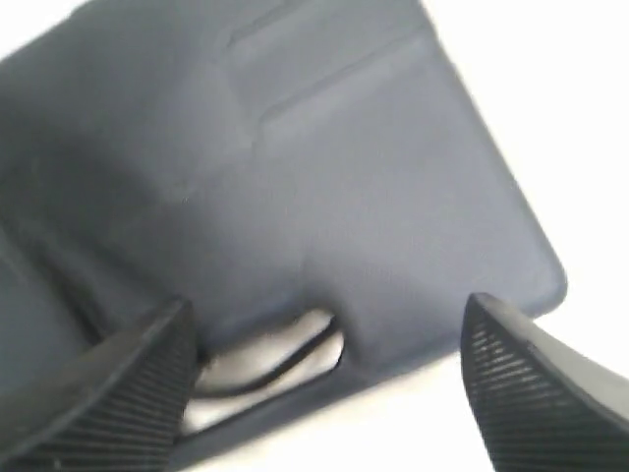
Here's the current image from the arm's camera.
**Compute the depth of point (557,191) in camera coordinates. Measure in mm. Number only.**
231

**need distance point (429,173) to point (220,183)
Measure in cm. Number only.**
8.7

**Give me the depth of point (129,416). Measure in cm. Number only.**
8.3

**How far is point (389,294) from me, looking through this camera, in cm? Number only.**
18.7

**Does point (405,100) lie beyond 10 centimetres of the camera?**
yes

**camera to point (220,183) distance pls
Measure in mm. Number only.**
207

